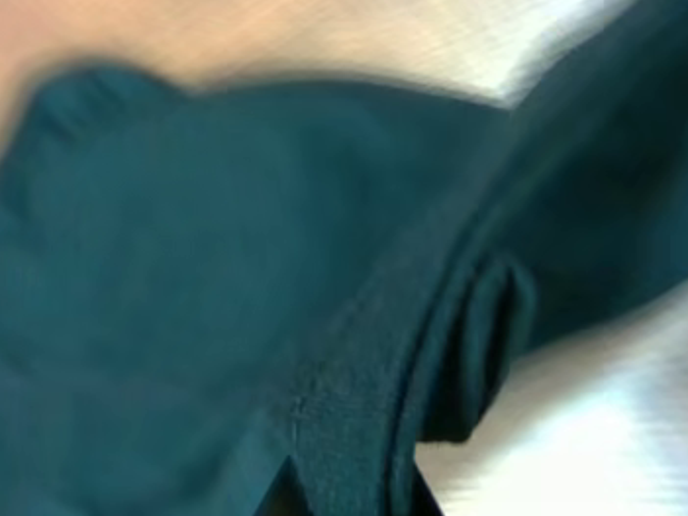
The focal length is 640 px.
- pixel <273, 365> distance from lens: 0.32 metres
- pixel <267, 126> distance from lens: 0.33 metres
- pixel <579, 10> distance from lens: 0.27 metres
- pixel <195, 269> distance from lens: 0.35 metres
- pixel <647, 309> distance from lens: 0.26 metres
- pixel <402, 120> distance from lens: 0.29 metres
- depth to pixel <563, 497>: 0.28 metres
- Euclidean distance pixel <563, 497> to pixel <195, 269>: 0.22 metres
